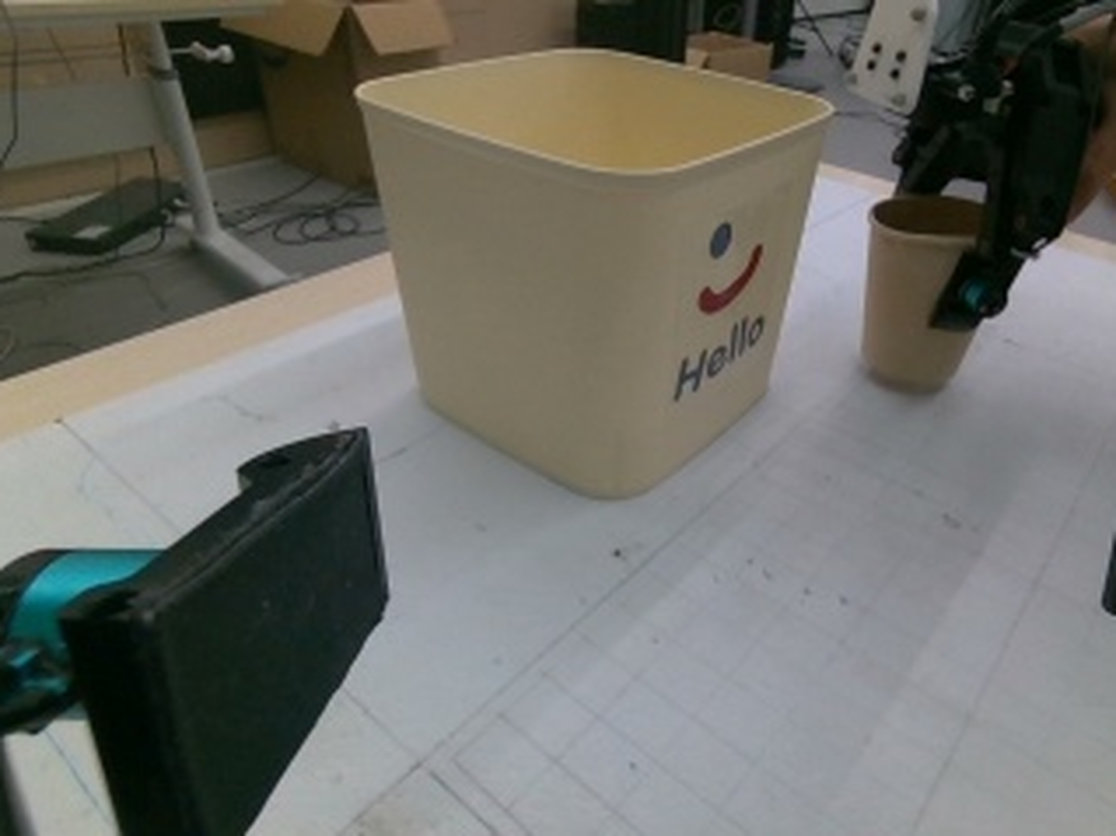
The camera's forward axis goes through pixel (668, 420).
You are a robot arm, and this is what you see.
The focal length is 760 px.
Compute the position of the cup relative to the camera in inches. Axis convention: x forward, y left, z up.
[15.3, -4.7, 2.3]
